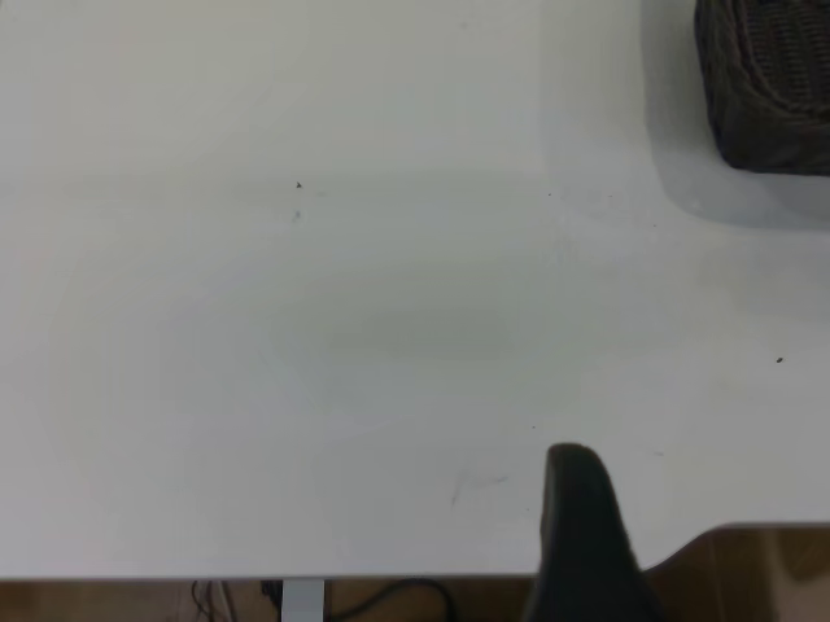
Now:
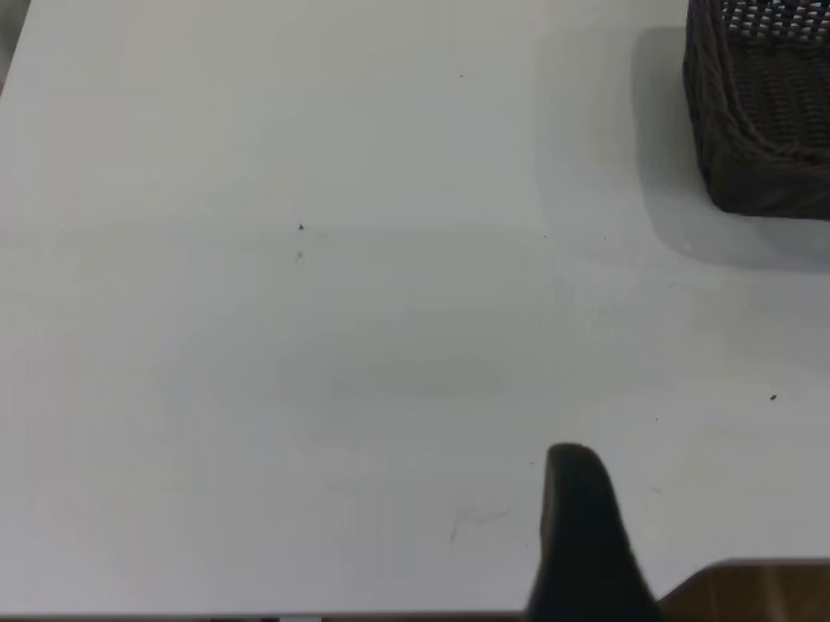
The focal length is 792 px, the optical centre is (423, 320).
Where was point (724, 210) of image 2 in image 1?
[733, 166]
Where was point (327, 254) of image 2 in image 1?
[325, 212]
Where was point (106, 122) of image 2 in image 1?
[96, 72]
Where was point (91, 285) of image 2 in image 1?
[84, 244]
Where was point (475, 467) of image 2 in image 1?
[475, 430]
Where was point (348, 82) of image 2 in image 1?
[345, 30]
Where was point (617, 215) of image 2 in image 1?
[624, 172]
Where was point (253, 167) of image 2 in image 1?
[248, 121]
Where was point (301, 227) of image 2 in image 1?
[299, 186]
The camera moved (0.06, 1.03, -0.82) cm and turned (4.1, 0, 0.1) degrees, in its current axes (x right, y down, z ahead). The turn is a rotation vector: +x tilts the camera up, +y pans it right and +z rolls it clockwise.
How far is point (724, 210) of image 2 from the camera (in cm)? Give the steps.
Same point in image 1: (733, 166)
Lens distortion: small
Without the rotation = (733, 166) rotated by (-4.1, 0, -0.1) degrees = (729, 224)
Shift in y = 224 - 210 = 14 px
Pixels from centre = 224 - 320 = -96 px
Depth = (focal length × move down - pixels from centre × move ahead) / shift = (792 × 1.03 - (-96) × (-0.82)) / 14 = (815.76 - 78.72) / 14 = 737.04 / 14 = 52.6 cm
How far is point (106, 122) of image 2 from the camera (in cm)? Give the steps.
Same point in image 1: (96, 72)
Lens distortion: small
Without the rotation = (96, 72) rotated by (-4.1, 0, -0.1) degrees = (102, 134)
Shift in y = 134 - 122 = 12 px
Pixels from centre = 134 - 320 = -186 px
Depth = (focal length × move down - pixels from centre × move ahead) / shift = (792 × 1.03 - (-186) × (-0.82)) / 12 = (815.76 - 152.52) / 12 = 663.24 / 12 = 55.3 cm
